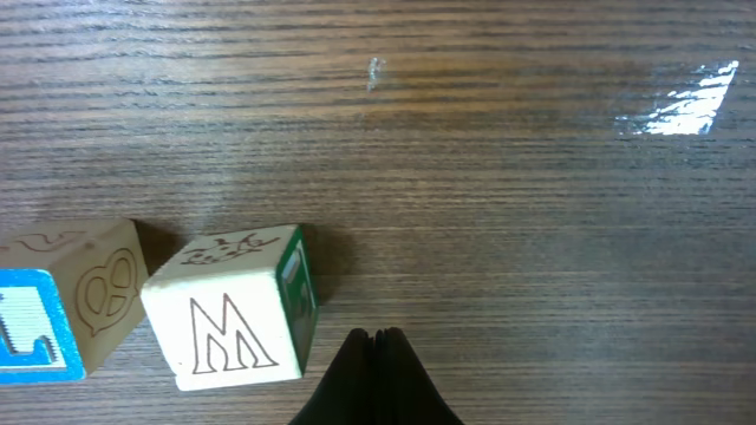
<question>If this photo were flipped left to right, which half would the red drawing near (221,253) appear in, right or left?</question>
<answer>right</answer>
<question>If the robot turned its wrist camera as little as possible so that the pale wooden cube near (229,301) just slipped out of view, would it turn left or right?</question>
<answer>right</answer>
